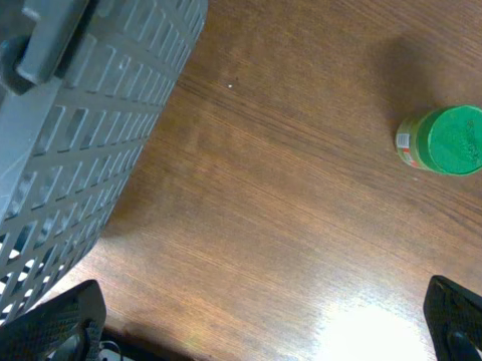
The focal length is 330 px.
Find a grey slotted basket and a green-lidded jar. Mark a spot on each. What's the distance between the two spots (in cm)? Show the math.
Grey slotted basket: at (70, 130), depth ~ 18.1 cm
Green-lidded jar: at (448, 139), depth ~ 30.3 cm
Difference across the image ~ 27.9 cm
Depth difference = 30.3 - 18.1 = 12.2 cm
Distance = sqrt(difference across the image**2 + depth difference**2) = sqrt(27.9**2 + 12.2**2) = 30.5 cm
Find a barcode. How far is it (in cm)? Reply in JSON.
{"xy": [403, 136], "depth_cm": 36.1}
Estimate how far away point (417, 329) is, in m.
0.41
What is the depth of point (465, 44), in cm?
37.3
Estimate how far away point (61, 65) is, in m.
0.14
